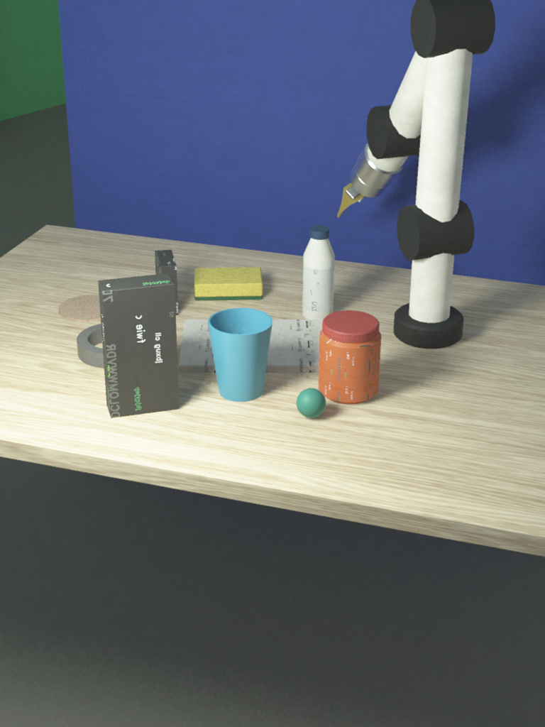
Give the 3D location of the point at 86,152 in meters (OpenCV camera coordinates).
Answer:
(-0.363, -0.410, 2.290)

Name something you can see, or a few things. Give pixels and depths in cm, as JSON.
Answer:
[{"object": "cup", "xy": [240, 351], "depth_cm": 156.6}, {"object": "box", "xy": [139, 344], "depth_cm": 153.3}]

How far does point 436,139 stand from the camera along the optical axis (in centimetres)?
163.2

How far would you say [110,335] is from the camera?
1516 mm

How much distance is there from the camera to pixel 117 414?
1.57 metres

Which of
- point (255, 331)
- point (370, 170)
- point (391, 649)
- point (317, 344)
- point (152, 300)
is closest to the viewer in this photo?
point (152, 300)

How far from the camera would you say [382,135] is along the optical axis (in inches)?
70.59

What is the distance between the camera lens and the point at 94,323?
1.84 metres

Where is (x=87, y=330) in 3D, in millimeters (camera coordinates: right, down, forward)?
(-277, -49, 1757)

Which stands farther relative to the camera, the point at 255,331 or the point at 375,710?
the point at 375,710

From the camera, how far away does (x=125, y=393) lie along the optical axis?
5.116 ft

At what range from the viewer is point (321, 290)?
1.83 metres

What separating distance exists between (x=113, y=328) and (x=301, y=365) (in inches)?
12.06

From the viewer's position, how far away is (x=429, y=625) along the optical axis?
2123 mm

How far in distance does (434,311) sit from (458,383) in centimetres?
13.9

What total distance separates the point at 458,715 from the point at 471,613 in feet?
0.88

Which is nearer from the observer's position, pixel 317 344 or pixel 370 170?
pixel 317 344

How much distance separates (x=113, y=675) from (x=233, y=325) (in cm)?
72.5
